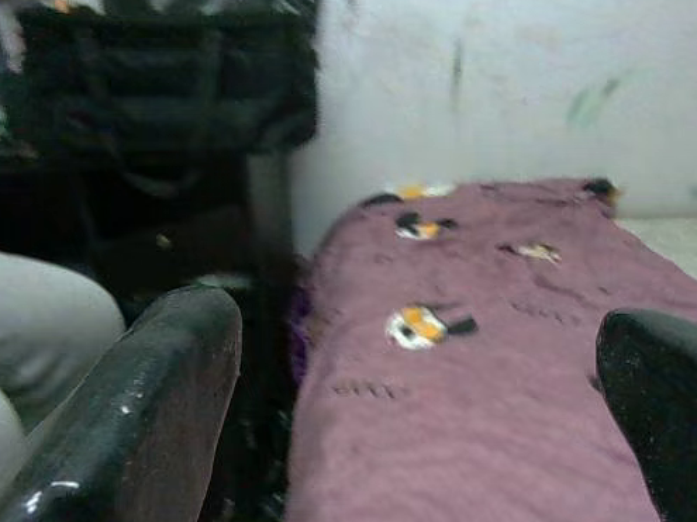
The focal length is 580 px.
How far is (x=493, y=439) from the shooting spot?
0.579 metres

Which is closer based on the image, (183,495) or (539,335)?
(183,495)

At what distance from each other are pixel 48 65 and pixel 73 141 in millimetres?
115

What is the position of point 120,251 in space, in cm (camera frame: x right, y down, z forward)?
(-39.6, -1.7, 102.1)

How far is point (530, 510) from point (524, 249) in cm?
63.2

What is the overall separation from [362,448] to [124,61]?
2.267 feet

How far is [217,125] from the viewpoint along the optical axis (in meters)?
0.925

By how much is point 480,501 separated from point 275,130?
669 millimetres

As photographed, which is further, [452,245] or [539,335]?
[452,245]

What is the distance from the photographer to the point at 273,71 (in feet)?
3.041

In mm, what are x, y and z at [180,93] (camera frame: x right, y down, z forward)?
(-260, -261, 918)

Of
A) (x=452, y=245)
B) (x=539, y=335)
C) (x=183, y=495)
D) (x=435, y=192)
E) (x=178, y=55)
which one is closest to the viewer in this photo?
(x=183, y=495)

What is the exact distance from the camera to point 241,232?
39.69 inches

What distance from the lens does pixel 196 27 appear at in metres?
0.893

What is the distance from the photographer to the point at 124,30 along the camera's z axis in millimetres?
895

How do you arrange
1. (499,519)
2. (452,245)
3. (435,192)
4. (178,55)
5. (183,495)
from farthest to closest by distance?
1. (435,192)
2. (452,245)
3. (178,55)
4. (499,519)
5. (183,495)

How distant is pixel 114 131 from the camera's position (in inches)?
36.60

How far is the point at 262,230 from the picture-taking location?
1051 millimetres

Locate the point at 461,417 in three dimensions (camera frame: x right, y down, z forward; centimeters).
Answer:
(12.4, 17.3, 62.1)

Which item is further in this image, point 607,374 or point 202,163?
point 202,163

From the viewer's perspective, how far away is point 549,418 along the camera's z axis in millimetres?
603

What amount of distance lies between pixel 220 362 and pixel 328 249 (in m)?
1.112

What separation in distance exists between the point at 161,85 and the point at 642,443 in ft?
3.103
